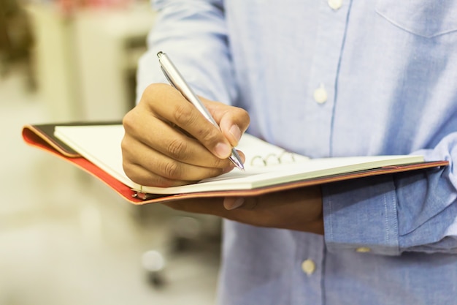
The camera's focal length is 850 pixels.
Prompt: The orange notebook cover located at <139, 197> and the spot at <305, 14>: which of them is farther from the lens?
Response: spot at <305, 14>

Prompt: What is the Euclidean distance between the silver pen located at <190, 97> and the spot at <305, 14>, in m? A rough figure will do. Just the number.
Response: 0.17

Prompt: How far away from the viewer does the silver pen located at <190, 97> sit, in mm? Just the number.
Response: 709

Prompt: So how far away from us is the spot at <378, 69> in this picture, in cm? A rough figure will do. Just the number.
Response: 78

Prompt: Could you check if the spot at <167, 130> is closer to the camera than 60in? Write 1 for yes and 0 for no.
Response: 1

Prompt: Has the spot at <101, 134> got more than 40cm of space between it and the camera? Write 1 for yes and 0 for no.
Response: 1

